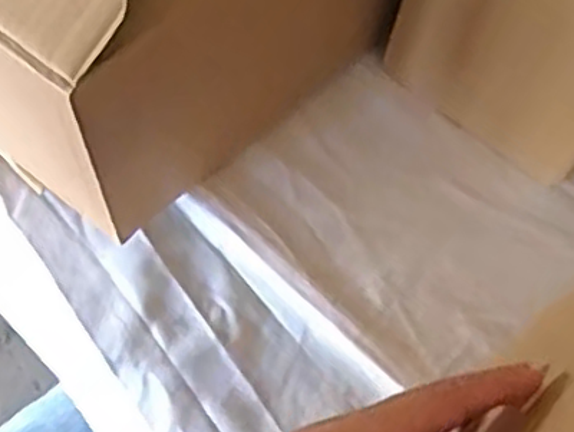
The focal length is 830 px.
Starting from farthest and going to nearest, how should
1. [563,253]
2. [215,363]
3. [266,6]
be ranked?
[563,253]
[215,363]
[266,6]

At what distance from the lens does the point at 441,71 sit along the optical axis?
51.2 cm

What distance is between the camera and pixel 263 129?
509mm

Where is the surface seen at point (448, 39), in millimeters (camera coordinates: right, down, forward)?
(93, -103, 487)

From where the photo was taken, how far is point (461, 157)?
53.1cm

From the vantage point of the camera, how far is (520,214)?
520mm

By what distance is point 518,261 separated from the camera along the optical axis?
0.51 metres

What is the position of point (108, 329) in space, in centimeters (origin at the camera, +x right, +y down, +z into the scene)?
(-10.2, 6.4, 46.9)

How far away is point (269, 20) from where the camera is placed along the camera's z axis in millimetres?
429

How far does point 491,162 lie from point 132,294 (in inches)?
9.34

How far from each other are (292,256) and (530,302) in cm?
13.9

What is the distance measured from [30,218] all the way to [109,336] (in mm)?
87

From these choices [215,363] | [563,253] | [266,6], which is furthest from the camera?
[563,253]

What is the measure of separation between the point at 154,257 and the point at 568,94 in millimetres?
243

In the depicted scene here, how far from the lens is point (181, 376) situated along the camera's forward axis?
462 millimetres

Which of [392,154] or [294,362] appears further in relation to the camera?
[392,154]

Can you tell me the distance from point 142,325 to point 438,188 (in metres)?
0.20

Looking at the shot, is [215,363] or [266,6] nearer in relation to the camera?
[266,6]

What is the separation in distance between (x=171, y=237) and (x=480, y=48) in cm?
20.6

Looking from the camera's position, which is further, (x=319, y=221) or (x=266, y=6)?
(x=319, y=221)

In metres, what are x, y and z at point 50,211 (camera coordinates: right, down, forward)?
(-0.143, -0.002, 0.494)

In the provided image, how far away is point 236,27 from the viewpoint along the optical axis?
0.41m

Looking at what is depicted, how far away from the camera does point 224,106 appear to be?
0.46 meters
